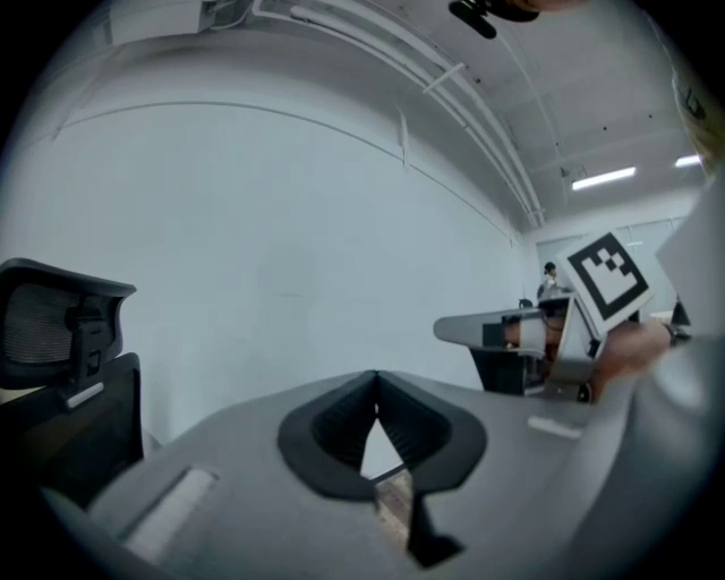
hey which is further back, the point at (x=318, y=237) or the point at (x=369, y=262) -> The more distant is the point at (x=369, y=262).
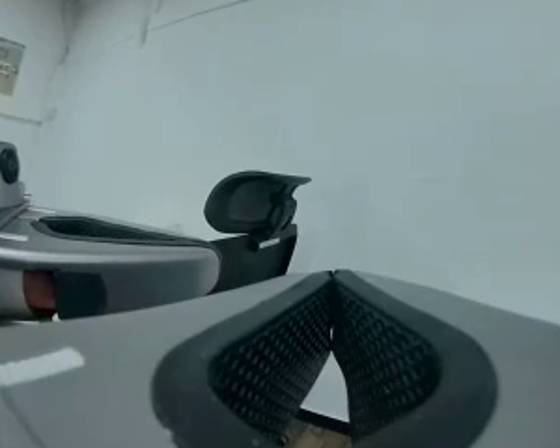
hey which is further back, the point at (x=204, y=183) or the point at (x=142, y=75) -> The more distant is the point at (x=142, y=75).
